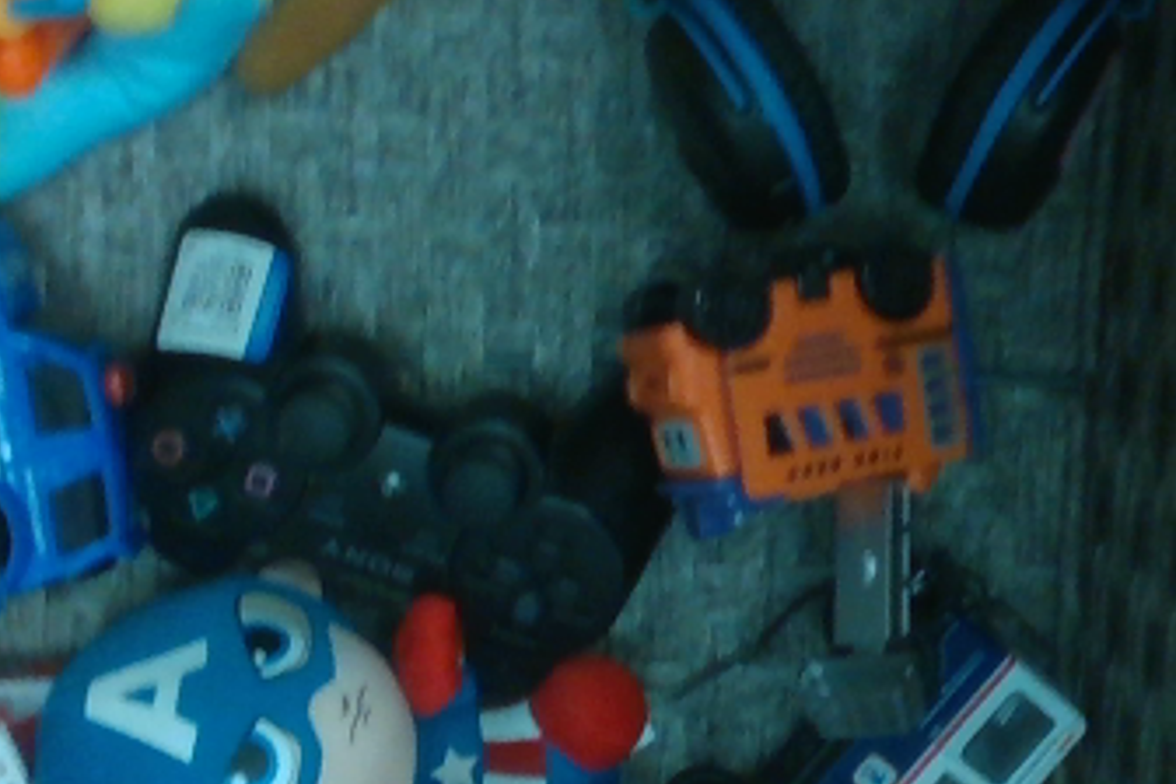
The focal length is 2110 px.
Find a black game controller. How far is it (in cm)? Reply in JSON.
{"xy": [495, 505], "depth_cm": 57.3}
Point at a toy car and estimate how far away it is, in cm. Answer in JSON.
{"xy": [22, 505], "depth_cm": 56.7}
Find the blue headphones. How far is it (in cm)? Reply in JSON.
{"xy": [729, 68], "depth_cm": 54.0}
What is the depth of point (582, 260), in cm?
60.8
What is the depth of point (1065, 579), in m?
0.63
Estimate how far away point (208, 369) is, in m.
0.57
